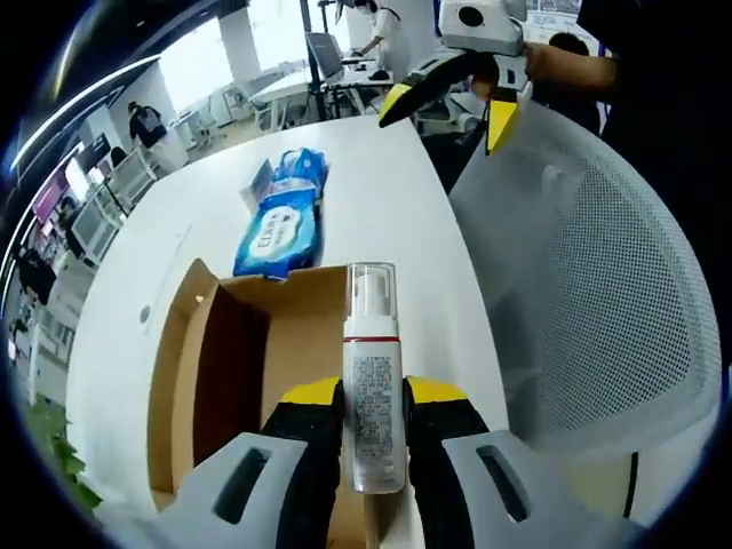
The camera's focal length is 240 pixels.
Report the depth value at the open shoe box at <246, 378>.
around 0.233 m
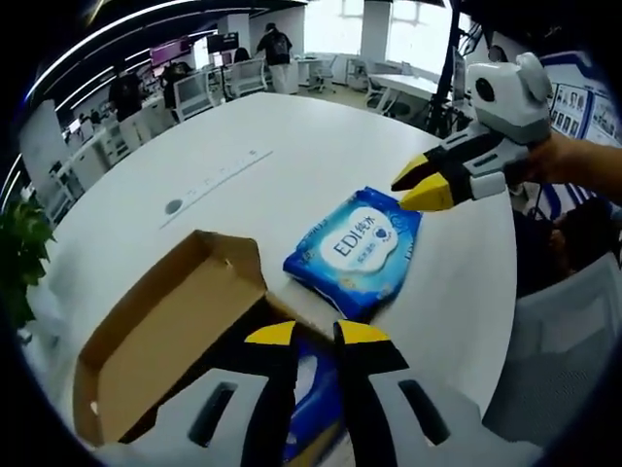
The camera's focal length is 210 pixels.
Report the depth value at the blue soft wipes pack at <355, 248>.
around 0.233 m
